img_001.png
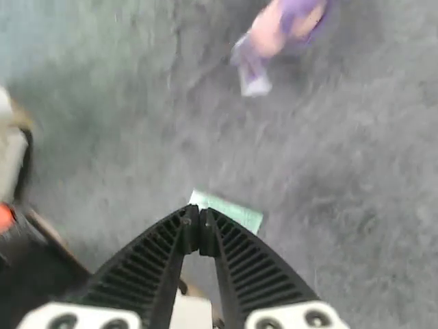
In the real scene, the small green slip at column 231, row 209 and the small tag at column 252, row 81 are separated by 10.4 cm, point to point.
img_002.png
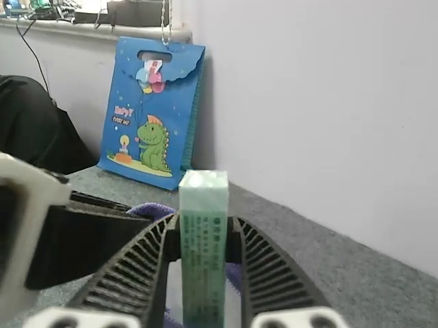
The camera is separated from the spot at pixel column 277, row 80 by 47.8 cm.
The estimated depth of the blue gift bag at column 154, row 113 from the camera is 57.1 cm.
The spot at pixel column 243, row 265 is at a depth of 9.8 cm.
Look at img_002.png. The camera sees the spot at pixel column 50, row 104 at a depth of 70.7 cm.
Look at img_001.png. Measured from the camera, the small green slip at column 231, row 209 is 25.2 cm away.
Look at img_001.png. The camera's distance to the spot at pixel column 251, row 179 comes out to 25.0 cm.
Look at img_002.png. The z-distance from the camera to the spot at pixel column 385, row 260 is 42.1 cm.
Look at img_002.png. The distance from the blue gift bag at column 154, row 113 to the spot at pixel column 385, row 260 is 44.1 cm.
